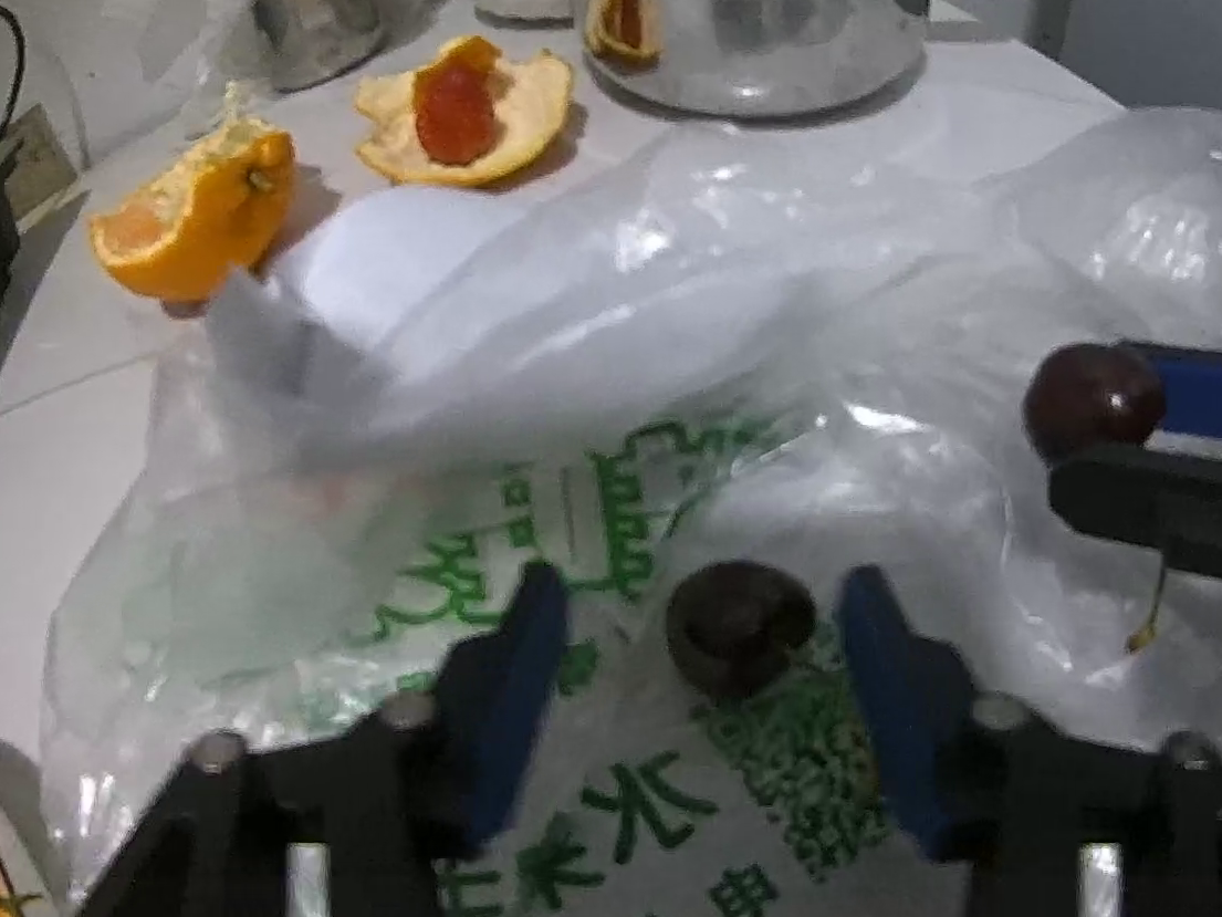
(1) Does reaching the dark cherry at (735,635) with the camera take a longer move than reaching the strawberry at (467,114)? Answer in JSON.
Solution: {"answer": "no"}
(2) If you cropped inward from the left edge of this photo, which would be cut off first, the strawberry at (467,114) or the dark cherry at (735,635)? Answer in JSON.
Solution: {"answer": "the strawberry"}
(3) If the image were mirrored left-to-right, which side would the dark cherry at (735,635) be on relative to the strawberry at (467,114), right or left? Answer in JSON.
Solution: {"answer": "left"}
(4) A laser rangefinder at the camera fires one pulse that strikes both the strawberry at (467,114) and the dark cherry at (735,635). Does the reflection off the strawberry at (467,114) come back later? Answer in JSON.
Solution: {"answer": "yes"}
